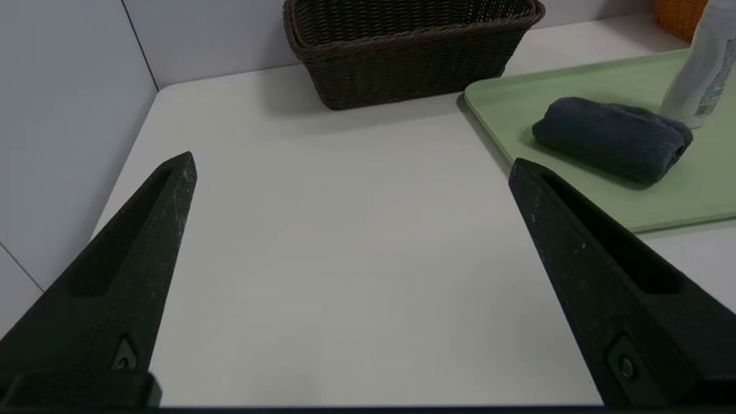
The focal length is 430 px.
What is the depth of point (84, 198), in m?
0.453
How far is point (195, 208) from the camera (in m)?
0.446
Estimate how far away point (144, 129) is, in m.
0.592
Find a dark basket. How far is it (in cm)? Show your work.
Position in the image: (409, 34)
Opposite edges: (296, 56), (544, 15)
Span in pixels = √((544 − 296)² + (56 − 15)²) = 251 px
Actual span ≈ 28.0 cm
Distance from the camera = focal length × actual span ÷ span in pixels = 430 × 28.0 ÷ 251 = 48.0 cm
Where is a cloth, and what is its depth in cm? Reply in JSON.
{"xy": [613, 138], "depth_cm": 37.9}
